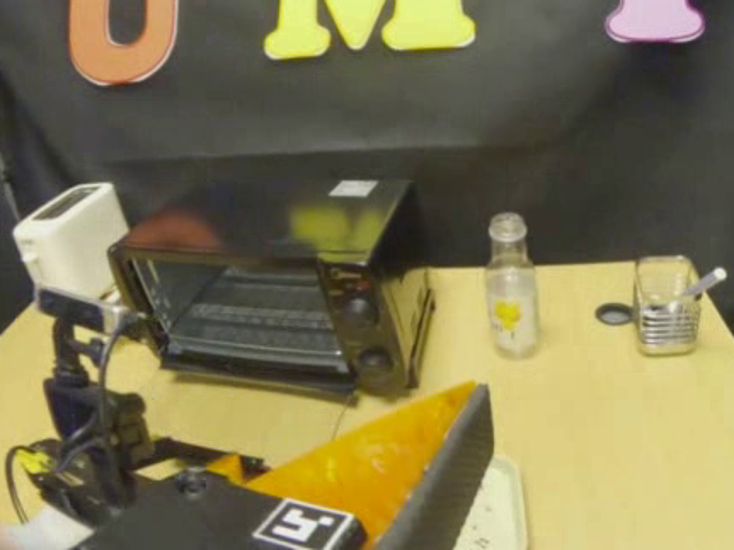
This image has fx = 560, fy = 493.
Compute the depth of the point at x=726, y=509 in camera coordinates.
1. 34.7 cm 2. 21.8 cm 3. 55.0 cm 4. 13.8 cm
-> 1.
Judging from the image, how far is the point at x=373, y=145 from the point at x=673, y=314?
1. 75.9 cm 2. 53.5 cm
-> 2.
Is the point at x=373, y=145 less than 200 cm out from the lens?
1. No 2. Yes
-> 2.
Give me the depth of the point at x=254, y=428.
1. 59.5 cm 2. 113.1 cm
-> 1.
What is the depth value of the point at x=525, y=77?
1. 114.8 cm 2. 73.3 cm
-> 2.
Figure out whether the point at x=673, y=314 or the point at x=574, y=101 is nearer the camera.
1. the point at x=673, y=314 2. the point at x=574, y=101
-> 1.
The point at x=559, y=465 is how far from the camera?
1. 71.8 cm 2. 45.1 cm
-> 2.
